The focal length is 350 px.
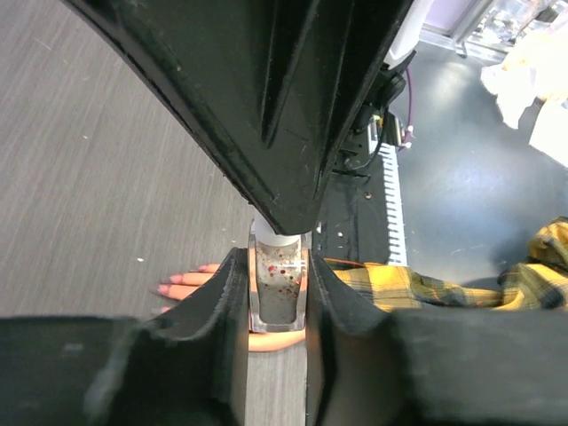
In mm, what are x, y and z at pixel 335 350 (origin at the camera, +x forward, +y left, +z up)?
(61, -9, -24)

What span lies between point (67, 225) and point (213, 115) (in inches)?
14.50

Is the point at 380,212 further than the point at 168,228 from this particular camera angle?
Yes

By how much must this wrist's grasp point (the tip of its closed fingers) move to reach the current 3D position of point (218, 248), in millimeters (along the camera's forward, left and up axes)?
(249, 72, -20)

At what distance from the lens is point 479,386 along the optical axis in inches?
1.15

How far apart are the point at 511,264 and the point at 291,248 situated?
49.8cm

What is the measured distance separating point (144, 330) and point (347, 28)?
0.079 meters

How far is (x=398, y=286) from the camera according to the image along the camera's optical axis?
371 millimetres

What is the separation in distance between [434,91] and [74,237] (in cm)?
60.4

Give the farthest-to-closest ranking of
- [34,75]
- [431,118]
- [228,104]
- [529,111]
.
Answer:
[529,111] > [431,118] > [34,75] > [228,104]

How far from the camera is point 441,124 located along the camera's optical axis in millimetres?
585

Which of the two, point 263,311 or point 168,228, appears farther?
point 168,228

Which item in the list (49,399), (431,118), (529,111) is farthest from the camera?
(529,111)

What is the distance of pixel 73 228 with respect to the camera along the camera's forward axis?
1.209ft

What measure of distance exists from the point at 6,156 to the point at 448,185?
579mm

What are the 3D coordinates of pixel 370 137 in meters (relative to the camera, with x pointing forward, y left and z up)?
(0.528, -0.130, 0.118)

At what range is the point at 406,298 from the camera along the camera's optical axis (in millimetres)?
360

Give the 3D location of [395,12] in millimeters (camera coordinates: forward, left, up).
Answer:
(77, -25, 45)

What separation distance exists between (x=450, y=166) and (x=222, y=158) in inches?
21.38

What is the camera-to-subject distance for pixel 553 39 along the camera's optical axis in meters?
0.643

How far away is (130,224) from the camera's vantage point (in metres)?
0.385

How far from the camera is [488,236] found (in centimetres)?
50.2

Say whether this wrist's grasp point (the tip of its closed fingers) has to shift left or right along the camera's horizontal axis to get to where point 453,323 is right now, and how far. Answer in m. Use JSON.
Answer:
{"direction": "right", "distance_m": 0.019}

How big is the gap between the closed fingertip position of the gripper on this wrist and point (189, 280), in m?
0.237

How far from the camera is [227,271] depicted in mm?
121

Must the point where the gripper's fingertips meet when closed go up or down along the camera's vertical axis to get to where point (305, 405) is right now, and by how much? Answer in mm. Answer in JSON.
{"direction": "down", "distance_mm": 173}

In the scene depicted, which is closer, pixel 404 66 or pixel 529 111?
pixel 404 66
